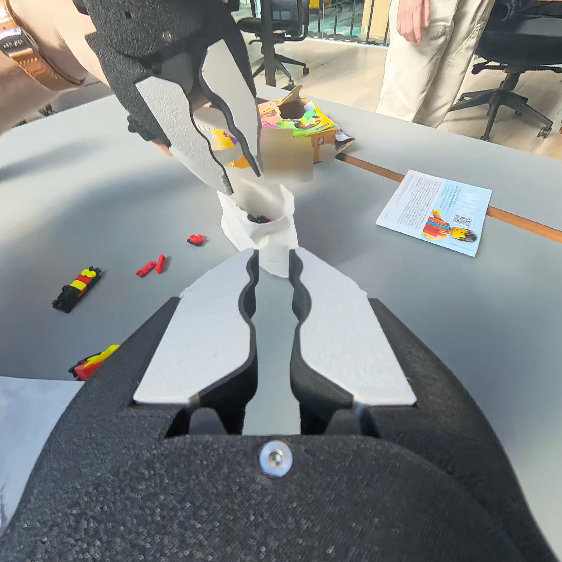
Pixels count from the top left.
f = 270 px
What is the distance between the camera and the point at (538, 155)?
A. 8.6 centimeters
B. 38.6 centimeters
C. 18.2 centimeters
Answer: B
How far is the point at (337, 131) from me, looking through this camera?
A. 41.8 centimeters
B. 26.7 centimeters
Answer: A
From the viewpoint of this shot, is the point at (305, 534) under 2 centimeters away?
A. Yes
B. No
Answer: B
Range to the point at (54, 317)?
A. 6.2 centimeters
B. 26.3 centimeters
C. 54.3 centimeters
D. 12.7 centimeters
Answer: B
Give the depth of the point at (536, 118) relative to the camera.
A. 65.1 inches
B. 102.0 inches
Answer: A
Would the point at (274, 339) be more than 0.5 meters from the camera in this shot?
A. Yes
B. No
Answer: B
